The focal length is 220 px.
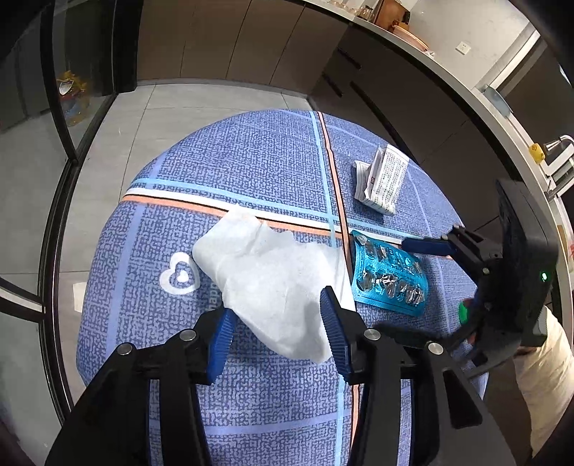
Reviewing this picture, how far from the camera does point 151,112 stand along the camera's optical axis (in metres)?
0.885

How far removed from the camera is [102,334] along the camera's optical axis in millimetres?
91

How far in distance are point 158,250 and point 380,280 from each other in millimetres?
164

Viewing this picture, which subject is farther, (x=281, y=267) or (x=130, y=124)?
(x=130, y=124)

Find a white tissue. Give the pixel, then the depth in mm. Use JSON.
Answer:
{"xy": [276, 283], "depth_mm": 120}

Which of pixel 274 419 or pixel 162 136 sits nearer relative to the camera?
pixel 274 419

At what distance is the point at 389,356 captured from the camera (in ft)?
0.204

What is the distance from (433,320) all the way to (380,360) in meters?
0.193

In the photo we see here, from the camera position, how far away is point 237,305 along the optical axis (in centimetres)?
10.7

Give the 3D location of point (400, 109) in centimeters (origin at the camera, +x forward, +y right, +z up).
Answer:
(74.3, 52.5, 57.9)

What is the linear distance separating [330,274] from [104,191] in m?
0.924

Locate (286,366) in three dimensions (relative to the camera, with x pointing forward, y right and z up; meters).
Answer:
(0.126, 0.003, -0.081)

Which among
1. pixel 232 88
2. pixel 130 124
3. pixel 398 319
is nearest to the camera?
pixel 398 319

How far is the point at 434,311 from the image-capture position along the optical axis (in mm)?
197

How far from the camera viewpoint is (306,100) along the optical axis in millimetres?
1403

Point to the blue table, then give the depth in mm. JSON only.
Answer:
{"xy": [251, 161], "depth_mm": 188}

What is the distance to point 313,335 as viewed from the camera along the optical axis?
11.5cm

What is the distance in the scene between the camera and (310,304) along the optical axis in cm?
12.1

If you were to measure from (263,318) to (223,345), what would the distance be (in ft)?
0.100
